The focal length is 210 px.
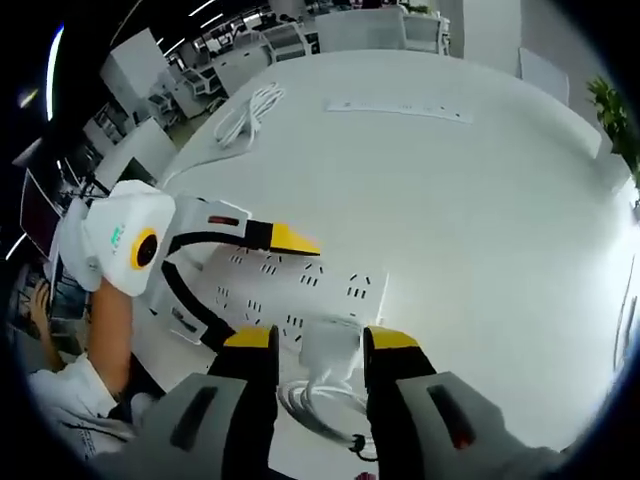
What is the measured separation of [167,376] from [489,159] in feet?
1.93

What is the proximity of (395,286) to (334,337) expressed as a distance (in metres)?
0.08

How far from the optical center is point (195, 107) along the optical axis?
7.321 feet

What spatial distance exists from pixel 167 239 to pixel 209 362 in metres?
0.16

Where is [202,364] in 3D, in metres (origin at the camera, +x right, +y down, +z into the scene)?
(-0.148, 0.152, 0.203)

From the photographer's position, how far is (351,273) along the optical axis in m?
0.20

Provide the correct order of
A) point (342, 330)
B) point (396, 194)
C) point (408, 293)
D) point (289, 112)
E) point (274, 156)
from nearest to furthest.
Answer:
point (342, 330) → point (408, 293) → point (396, 194) → point (274, 156) → point (289, 112)

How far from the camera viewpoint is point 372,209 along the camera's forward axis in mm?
243

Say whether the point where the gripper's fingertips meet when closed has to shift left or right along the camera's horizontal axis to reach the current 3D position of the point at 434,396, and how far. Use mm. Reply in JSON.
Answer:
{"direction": "right", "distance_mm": 27}

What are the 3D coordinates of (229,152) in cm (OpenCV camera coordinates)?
(-18.8, -18.6, 38.1)

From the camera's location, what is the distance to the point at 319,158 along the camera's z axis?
30.3 centimetres

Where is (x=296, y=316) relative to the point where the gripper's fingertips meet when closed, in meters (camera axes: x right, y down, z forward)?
(-0.034, 0.014, 0.061)

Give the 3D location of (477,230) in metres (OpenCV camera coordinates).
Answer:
(0.182, -0.014, 0.199)

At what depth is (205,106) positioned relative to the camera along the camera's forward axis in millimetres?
2237

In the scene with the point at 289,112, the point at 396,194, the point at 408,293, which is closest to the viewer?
the point at 408,293

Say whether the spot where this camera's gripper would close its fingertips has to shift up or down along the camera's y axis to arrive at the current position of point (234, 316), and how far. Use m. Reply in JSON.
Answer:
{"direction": "down", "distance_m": 0.023}

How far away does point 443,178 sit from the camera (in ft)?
0.78

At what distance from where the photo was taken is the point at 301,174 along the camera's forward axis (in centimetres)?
29.6

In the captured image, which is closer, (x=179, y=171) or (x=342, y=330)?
(x=342, y=330)

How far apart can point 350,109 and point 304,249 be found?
32.1cm

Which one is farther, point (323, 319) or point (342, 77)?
point (342, 77)

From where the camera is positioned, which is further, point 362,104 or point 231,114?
point 231,114

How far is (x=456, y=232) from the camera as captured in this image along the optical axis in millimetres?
205

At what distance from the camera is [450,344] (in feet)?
0.52

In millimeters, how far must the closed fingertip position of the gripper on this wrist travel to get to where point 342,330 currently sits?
42

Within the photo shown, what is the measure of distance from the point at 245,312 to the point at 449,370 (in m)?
0.21

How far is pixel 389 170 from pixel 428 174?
54mm
